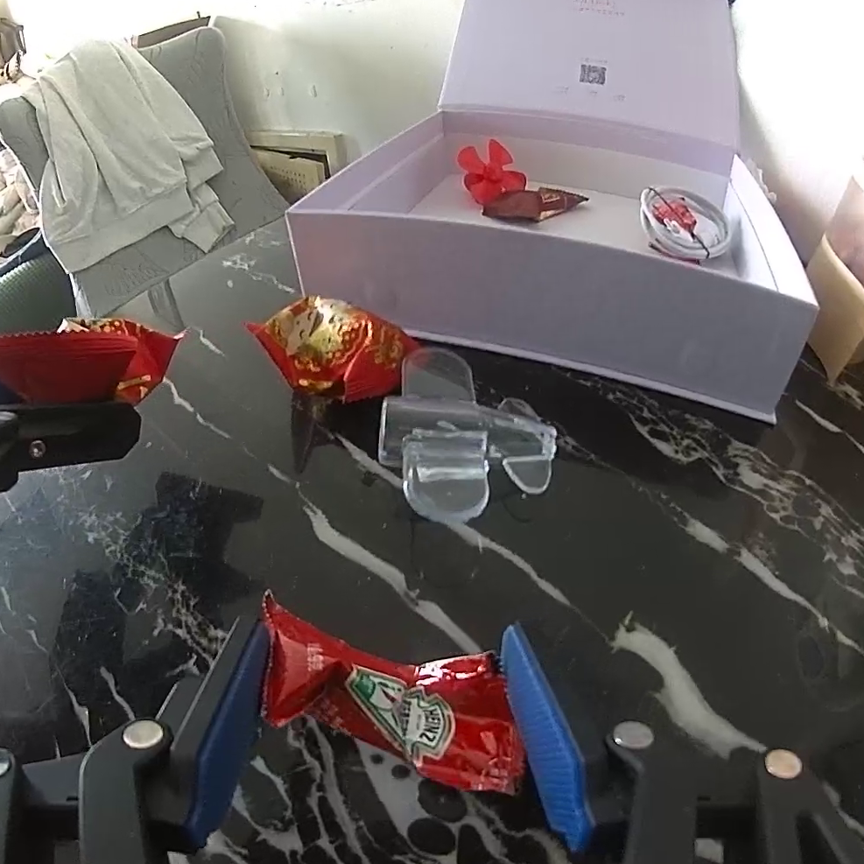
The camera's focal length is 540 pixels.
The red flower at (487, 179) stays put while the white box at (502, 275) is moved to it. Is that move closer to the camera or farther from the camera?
farther
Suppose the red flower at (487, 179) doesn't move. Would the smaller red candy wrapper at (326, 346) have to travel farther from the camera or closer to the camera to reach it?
farther
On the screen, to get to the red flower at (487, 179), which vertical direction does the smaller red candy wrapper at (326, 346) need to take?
up
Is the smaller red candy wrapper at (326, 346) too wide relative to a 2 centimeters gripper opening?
yes
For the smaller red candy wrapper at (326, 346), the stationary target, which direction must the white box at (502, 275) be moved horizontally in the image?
left
